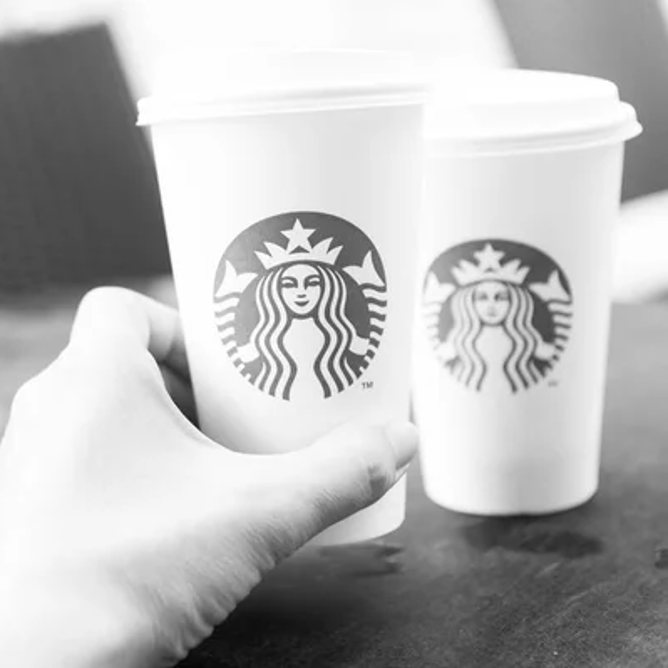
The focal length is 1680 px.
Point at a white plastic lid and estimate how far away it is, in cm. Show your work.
Position in the image: (278, 84)
Opposite edges: (138, 104), (422, 77)
Apparent span = √((422 − 138)² + (104 − 77)²) = 285 px
Physical span ≈ 9.3 cm
Depth = focal length × physical span ÷ apparent span = 1680 × 9.3 ÷ 285 = 54.8 cm
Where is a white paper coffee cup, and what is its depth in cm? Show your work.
Position in the image: (293, 243)
Opposite edges: (277, 56), (320, 541)
Apparent span = √((320 − 277)² + (541 − 56)²) = 487 px
Physical span ≈ 16.4 cm
Depth = focal length × physical span ÷ apparent span = 1680 × 16.4 ÷ 487 = 56.6 cm
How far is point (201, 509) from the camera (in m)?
0.510
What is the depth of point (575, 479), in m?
0.632
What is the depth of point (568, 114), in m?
0.591
